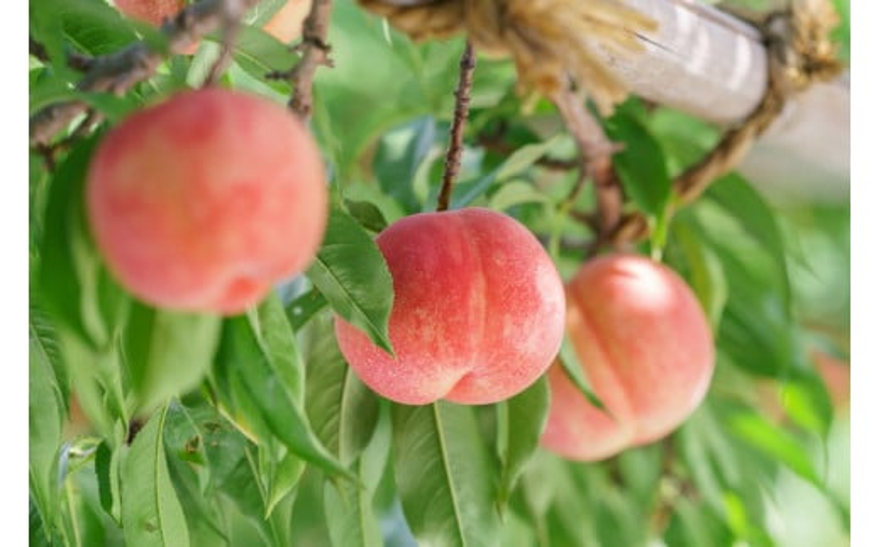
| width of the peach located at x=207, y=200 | 3.0 inches |
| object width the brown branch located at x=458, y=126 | 0.2 inches |
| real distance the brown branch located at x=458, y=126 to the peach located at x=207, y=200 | 9.7 inches |
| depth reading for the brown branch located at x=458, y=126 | 32.8 inches |
